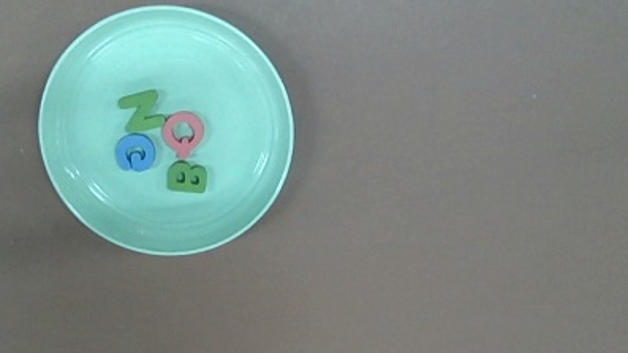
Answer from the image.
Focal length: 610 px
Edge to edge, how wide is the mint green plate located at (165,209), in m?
0.198
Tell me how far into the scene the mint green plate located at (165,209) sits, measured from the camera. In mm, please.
519
